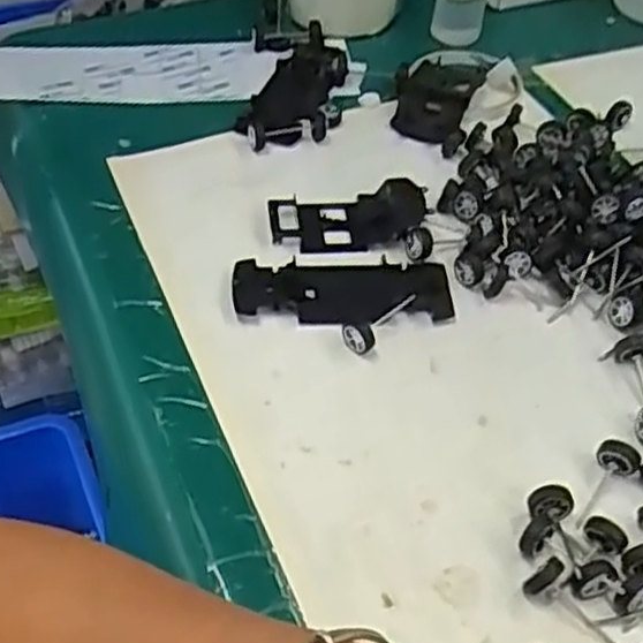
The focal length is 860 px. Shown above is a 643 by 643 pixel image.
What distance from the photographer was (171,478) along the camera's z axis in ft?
1.366

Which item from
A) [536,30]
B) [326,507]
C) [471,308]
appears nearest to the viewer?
[326,507]

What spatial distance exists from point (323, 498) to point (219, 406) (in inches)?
3.03

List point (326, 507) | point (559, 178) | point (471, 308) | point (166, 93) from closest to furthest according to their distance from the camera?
point (326, 507)
point (471, 308)
point (559, 178)
point (166, 93)

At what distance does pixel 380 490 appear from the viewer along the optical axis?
16.49 inches

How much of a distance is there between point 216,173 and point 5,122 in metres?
0.175

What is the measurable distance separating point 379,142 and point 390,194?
2.90 inches

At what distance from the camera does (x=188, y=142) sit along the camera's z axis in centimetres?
61.0

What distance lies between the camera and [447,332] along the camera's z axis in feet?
1.638

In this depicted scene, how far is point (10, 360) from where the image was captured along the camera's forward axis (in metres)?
0.962

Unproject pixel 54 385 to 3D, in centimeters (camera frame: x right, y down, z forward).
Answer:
(-32.6, 7.8, 101.7)

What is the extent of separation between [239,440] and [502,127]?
31.6 cm

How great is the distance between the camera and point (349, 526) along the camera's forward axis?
1.327ft

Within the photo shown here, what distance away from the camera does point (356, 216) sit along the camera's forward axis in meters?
0.561

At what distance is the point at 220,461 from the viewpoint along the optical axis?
42.1 cm

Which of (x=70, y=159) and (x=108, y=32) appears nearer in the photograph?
(x=70, y=159)

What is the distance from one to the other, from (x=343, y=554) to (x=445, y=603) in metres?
0.050

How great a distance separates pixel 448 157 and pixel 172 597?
41.2cm

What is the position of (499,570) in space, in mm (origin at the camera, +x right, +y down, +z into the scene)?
(81, 114, 390)

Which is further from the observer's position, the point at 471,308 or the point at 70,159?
the point at 70,159

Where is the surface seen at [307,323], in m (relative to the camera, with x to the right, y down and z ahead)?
(-0.009, 0.002, 0.491)

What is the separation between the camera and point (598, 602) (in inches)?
15.14

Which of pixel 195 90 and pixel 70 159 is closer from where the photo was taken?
pixel 70 159
